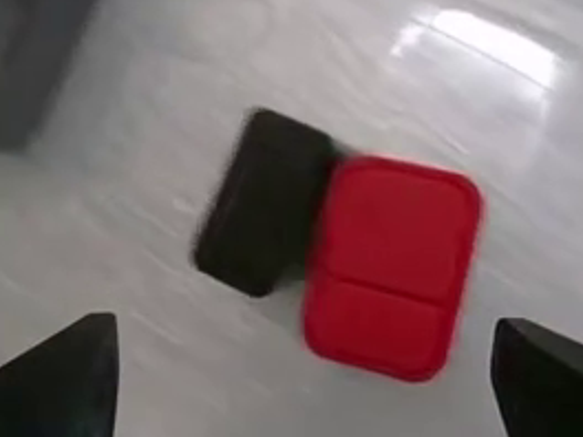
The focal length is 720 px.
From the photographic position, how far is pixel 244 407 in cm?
32.3

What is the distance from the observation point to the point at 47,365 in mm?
83

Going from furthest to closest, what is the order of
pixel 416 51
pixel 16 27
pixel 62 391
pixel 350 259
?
pixel 416 51
pixel 16 27
pixel 350 259
pixel 62 391

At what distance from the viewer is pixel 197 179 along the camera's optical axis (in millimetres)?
328

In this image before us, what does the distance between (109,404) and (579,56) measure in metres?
0.26

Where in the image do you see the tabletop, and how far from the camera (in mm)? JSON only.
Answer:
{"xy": [480, 43], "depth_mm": 300}

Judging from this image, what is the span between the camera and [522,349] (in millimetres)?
98

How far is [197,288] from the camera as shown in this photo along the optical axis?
1.076ft

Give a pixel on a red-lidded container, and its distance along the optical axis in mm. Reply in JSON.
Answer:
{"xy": [396, 265], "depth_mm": 223}

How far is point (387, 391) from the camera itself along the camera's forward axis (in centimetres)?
30.8

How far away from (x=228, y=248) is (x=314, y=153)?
4.2 centimetres

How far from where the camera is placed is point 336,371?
31.3 centimetres

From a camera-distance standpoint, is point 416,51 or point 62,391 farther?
point 416,51

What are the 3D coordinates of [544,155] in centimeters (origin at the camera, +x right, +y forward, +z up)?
(10.1, 29.4, 2.5)

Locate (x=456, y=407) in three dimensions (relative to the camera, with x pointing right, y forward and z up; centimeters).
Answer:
(6.8, 30.2, -7.9)

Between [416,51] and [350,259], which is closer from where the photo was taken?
[350,259]

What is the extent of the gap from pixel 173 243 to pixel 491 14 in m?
0.17

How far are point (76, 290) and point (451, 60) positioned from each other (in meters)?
0.20

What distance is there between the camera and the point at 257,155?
0.23 m

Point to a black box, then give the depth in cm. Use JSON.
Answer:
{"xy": [263, 201], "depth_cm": 23.2}
